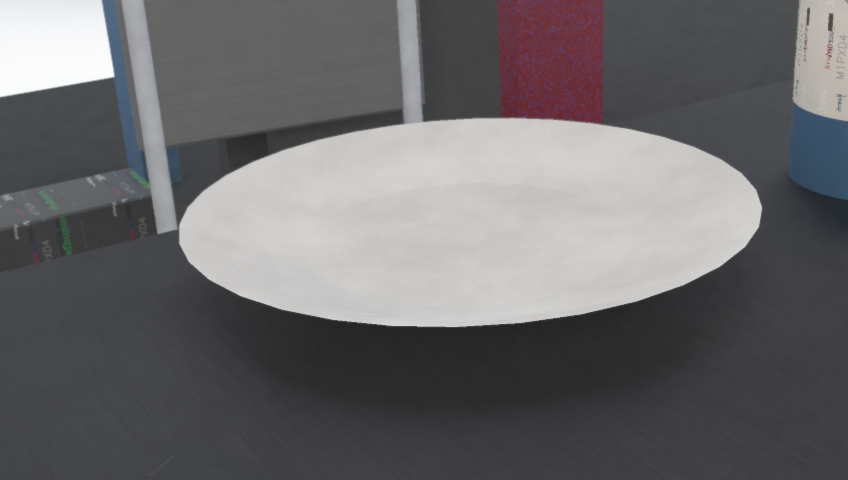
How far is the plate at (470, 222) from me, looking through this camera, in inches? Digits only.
21.7
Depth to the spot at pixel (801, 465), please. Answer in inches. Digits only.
14.0
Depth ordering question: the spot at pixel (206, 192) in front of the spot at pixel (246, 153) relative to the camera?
Yes
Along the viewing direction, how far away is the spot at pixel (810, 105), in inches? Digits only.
22.3
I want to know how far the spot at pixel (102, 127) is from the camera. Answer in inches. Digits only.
152.3
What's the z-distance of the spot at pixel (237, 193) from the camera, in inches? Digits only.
22.2
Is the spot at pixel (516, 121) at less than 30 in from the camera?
Yes
